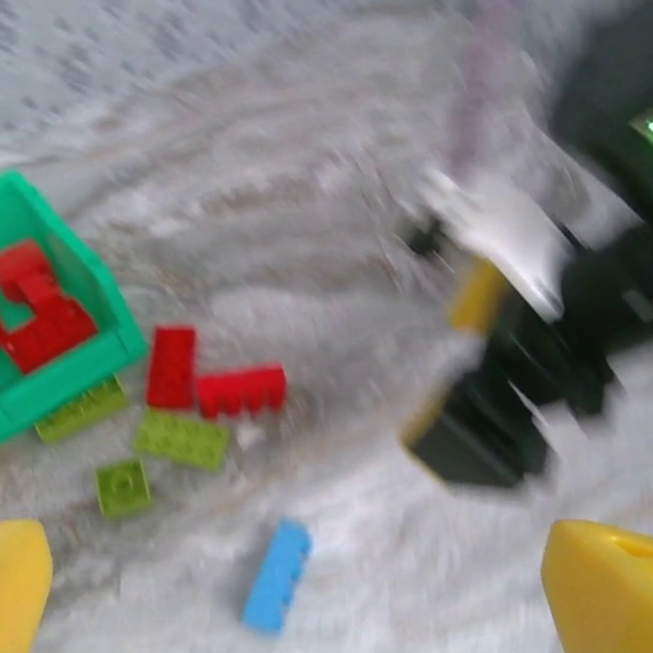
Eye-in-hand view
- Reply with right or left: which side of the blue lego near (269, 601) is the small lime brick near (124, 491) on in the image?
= left
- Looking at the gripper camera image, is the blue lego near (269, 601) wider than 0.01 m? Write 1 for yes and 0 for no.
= 1
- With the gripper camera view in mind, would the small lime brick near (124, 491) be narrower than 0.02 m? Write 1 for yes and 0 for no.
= 0
